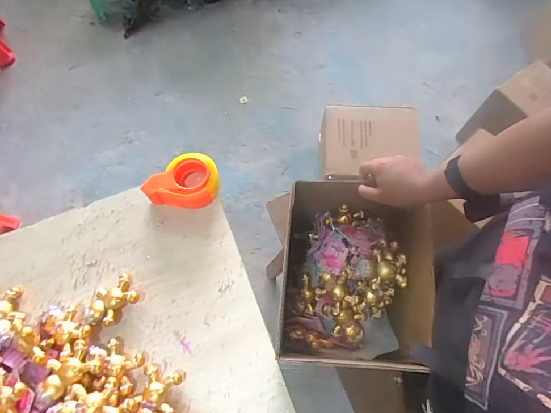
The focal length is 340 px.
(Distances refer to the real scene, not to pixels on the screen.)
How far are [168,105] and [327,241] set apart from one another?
136.2 cm

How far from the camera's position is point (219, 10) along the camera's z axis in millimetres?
1797

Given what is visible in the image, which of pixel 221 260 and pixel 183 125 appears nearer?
pixel 221 260

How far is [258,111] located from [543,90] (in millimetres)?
1174

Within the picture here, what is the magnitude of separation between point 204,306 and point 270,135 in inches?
43.60

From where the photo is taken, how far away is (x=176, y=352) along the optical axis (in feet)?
2.12

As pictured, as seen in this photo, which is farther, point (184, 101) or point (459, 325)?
point (184, 101)

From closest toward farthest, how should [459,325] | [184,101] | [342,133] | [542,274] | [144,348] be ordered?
[542,274] < [459,325] < [144,348] < [342,133] < [184,101]

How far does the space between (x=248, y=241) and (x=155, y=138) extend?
0.71 meters

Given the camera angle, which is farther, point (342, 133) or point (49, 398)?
point (342, 133)

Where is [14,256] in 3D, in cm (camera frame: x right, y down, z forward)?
(-55.5, 10.6, 72.5)

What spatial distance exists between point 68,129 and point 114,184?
0.40 m

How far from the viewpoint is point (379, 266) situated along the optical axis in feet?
2.34

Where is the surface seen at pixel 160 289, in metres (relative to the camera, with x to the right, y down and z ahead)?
(-0.238, 0.172, 0.704)

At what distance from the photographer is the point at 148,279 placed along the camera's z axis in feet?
2.33

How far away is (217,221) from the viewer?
29.65 inches

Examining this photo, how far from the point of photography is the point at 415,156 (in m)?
1.38

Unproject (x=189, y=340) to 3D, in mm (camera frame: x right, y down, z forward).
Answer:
(-166, 258, 659)

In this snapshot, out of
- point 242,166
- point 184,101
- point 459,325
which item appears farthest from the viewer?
point 184,101

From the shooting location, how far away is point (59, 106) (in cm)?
167.3

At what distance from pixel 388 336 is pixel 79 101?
1638 millimetres

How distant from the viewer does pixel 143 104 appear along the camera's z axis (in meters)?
1.73

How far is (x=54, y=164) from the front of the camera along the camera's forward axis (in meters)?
1.74
